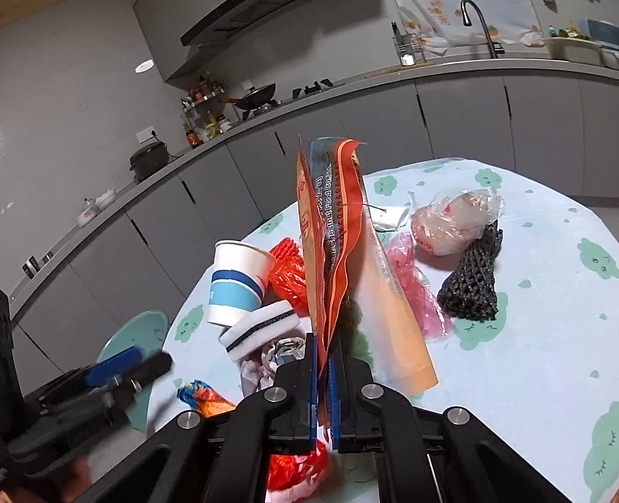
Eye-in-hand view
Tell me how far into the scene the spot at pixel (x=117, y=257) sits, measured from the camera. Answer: 113.0 cm
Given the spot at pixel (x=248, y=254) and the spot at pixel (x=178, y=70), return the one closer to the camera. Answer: the spot at pixel (x=248, y=254)
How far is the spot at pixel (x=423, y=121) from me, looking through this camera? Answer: 115.5 cm
